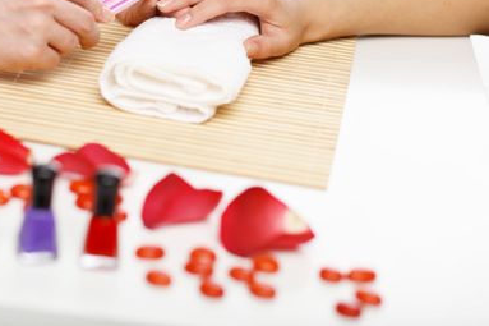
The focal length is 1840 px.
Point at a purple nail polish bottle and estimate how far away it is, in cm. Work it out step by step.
Position in the image: (40, 220)
Opposite edges: (33, 263), (45, 165)
Size in the image = sqrt((45 - 33)^2 + (263 - 165)^2) = 99 px
Actual size: about 7.8 cm
Distance = focal length * actual size / size in the image = 1840 * 7.8 / 99 = 145.0 cm
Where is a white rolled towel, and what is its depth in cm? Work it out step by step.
Position in the image: (179, 68)
Opposite edges: (101, 87), (257, 32)
Size in the image = sqrt((257 - 101)^2 + (87 - 32)^2) = 165 px
Actual size: about 15.3 cm
Distance = focal length * actual size / size in the image = 1840 * 15.3 / 165 = 170.6 cm
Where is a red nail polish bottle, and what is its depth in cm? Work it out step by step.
Position in the image: (102, 224)
Opposite edges: (98, 267), (109, 168)
Size in the image = sqrt((109 - 98)^2 + (267 - 168)^2) = 100 px
Actual size: about 7.8 cm
Distance = focal length * actual size / size in the image = 1840 * 7.8 / 100 = 143.5 cm
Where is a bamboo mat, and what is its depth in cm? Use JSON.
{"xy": [224, 143], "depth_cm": 166.2}
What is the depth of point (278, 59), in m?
1.896
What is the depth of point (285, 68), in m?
1.869
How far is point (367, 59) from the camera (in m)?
1.916
